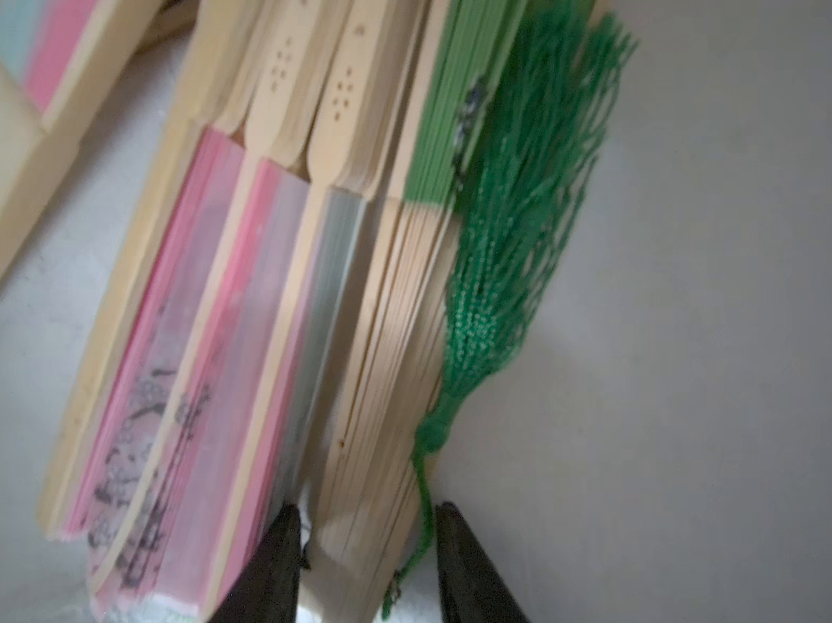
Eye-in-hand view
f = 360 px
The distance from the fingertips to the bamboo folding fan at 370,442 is 1.0 inches.
